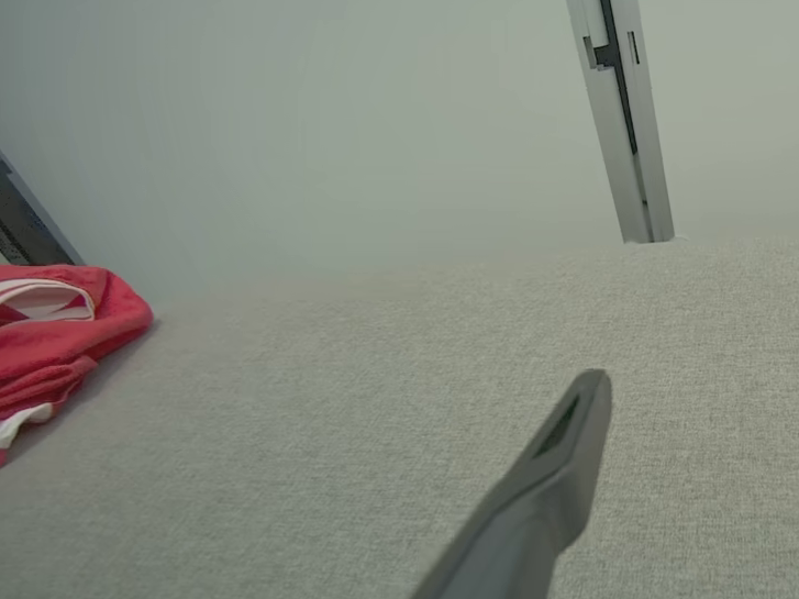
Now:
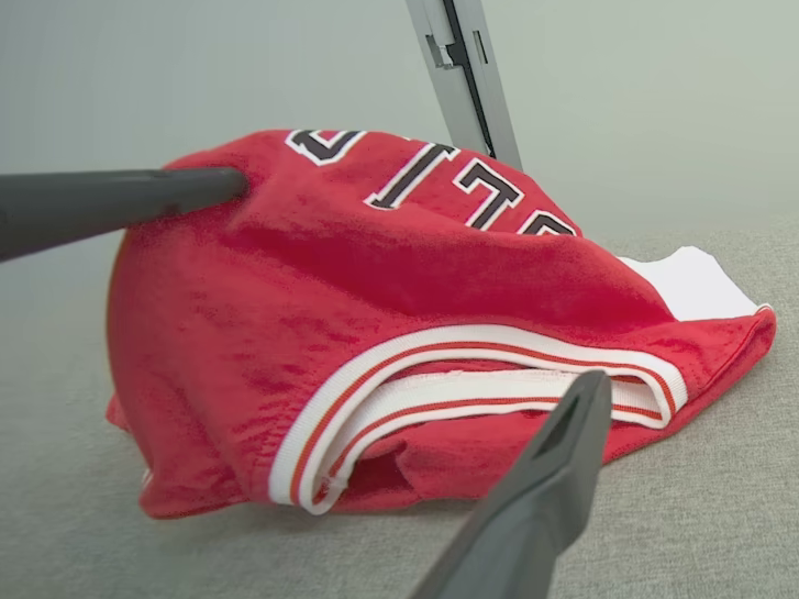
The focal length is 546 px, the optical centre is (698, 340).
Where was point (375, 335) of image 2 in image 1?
moved
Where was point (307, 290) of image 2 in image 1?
moved
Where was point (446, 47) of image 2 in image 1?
[598, 49]
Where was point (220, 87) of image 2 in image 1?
[395, 89]
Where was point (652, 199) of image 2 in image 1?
[790, 200]
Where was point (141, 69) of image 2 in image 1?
[328, 73]
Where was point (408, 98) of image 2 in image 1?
[561, 99]
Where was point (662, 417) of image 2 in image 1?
out of view
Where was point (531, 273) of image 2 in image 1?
moved
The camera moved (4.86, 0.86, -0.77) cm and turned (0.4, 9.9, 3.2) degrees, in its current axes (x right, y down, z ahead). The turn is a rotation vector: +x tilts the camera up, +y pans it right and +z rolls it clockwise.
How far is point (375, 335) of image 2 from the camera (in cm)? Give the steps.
Match in image 1: it moved, so can't triangulate
Depth ≈ 22.0 cm
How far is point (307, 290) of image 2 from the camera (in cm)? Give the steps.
Match in image 1: it moved, so can't triangulate
Depth ≈ 20.7 cm
